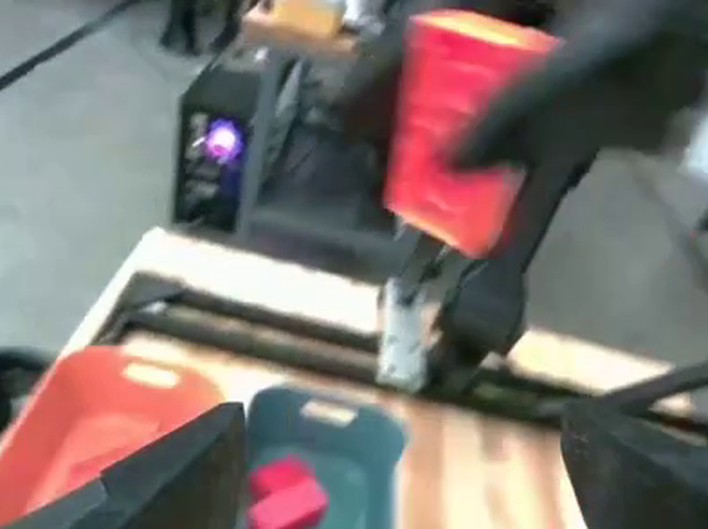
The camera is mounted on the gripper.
Check the distance from my fingertips to the teal bin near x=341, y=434. A rough figure will do. Reply in plain English.
=> My estimate: 0.45 m.
Check the distance from my fingertips to the orange block near x=471, y=51. A rough figure will do. Reply in plain English.
=> My estimate: 0.10 m.
